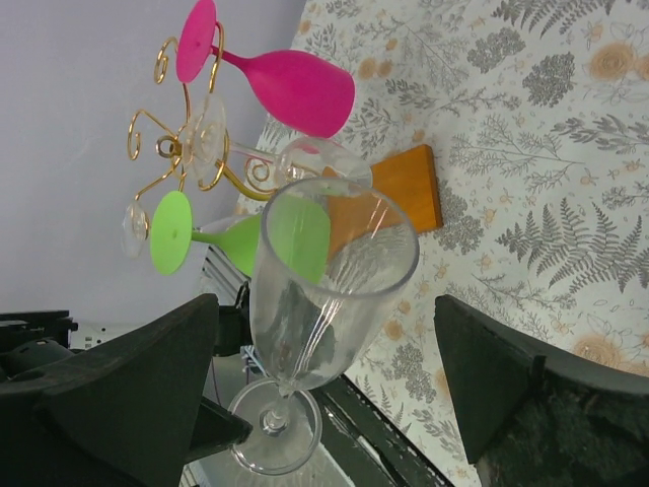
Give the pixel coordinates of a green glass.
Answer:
(248, 244)

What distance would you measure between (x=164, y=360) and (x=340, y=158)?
325mm

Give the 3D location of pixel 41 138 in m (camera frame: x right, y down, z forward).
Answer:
(-0.503, -0.192, 0.688)

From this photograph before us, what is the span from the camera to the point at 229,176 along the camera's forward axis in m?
0.437

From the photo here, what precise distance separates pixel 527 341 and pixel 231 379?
0.867 metres

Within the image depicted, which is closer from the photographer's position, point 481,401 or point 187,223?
point 481,401

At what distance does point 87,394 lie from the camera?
0.067 m

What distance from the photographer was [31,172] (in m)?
0.701

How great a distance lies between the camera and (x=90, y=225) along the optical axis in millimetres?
803

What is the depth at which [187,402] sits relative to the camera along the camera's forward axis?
0.375 ft

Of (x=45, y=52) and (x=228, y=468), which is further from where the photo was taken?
(x=228, y=468)

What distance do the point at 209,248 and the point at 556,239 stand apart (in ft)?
2.580

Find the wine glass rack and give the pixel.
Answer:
[401, 193]

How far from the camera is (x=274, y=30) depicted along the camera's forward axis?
85.2cm

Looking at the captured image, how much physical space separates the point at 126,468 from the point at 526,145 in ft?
1.692

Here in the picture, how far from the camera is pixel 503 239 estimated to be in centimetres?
48.8

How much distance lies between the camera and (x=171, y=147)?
1.315ft

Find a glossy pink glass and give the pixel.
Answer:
(294,89)

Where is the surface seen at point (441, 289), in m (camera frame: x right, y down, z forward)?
(0.155, 0.057, 0.542)

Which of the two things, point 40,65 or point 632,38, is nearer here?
point 632,38
